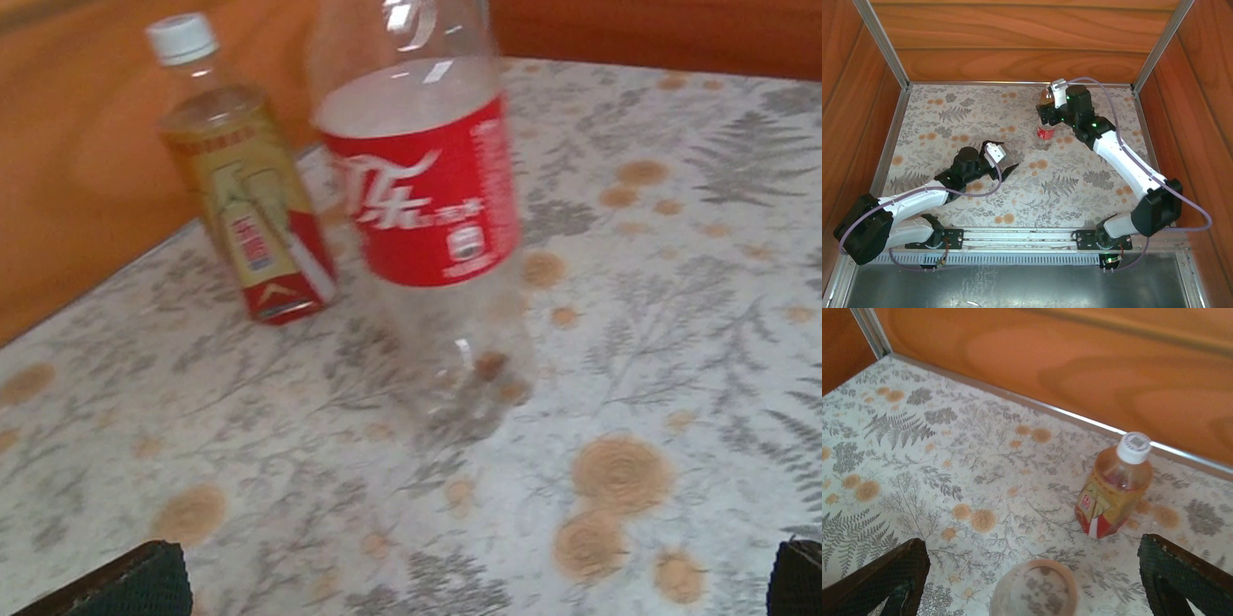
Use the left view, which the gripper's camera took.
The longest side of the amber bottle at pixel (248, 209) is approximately 18.3 centimeters.
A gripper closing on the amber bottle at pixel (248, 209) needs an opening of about 6.2 centimeters.
